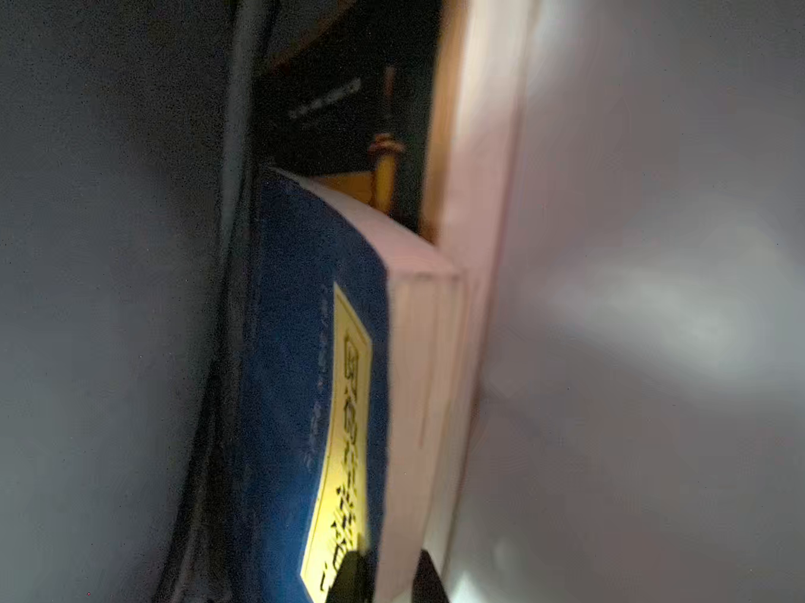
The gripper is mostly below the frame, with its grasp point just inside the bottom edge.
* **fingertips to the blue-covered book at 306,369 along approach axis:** 39 millimeters
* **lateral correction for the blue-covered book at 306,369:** 22 millimeters left
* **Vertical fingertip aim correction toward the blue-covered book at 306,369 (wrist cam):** up
